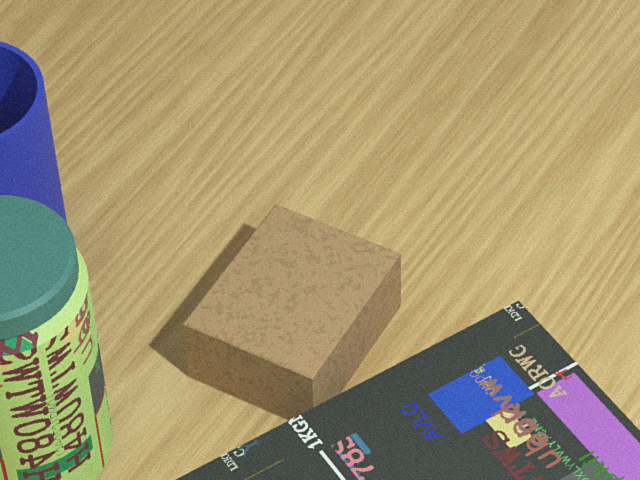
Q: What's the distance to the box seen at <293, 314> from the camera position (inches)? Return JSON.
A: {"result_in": 38.0}
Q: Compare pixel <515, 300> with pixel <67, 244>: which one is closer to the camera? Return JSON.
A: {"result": "pixel <67, 244>"}
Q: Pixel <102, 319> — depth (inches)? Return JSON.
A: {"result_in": 40.0}
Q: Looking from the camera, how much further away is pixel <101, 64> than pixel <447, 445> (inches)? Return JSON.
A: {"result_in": 7.9}
